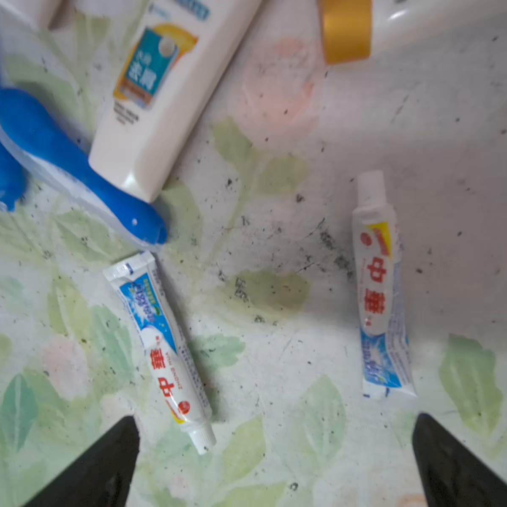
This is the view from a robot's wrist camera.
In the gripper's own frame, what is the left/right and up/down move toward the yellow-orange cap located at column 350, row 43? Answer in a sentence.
It's 2.9 centimeters right and 11.1 centimeters up in the gripper's frame.
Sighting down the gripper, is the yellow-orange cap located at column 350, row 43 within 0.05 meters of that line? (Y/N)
N
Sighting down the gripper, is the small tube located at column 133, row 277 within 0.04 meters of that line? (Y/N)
N
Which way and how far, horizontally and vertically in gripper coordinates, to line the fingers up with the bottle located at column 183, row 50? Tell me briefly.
Shift 3.7 centimeters left and 10.9 centimeters up.
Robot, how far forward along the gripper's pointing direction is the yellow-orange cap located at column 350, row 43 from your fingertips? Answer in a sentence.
The forward distance from the fingertips along the tool axis to the yellow-orange cap located at column 350, row 43 is 7.5 centimeters.
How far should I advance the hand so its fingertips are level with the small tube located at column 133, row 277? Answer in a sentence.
The forward distance from the fingertips along the tool axis to the small tube located at column 133, row 277 is 7.3 centimeters.
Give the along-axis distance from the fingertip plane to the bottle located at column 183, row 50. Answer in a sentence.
The axial distance from the jaws to the bottle located at column 183, row 50 is 7.5 centimeters.
